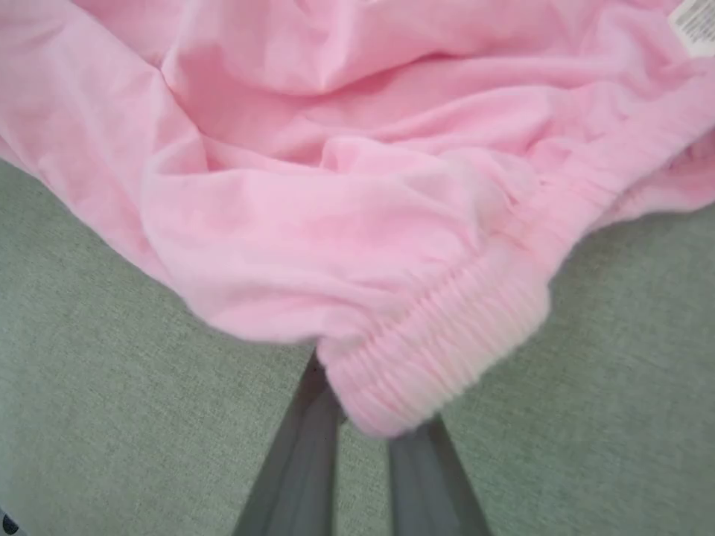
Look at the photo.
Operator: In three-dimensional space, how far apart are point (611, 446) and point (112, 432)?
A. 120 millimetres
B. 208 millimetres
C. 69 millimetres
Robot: B. 208 millimetres
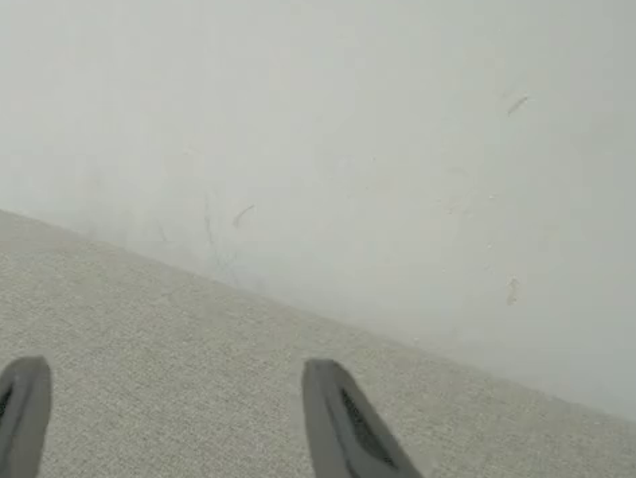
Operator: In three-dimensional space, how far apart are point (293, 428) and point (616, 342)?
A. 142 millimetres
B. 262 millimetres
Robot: B. 262 millimetres
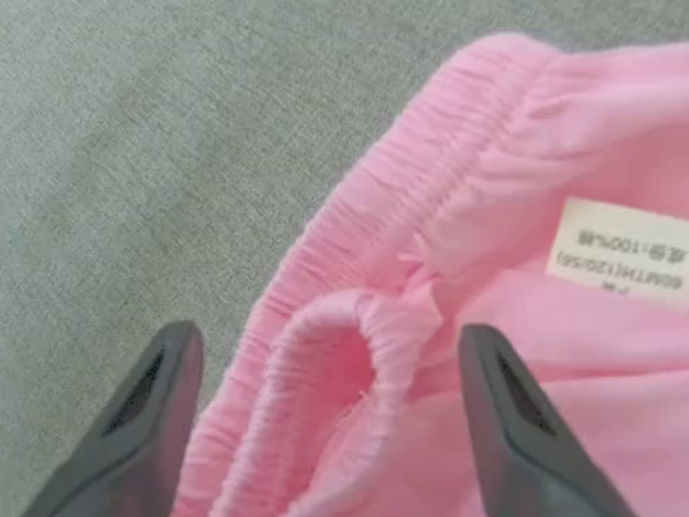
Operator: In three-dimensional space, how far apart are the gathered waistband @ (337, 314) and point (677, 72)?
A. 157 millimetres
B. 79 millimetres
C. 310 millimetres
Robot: B. 79 millimetres
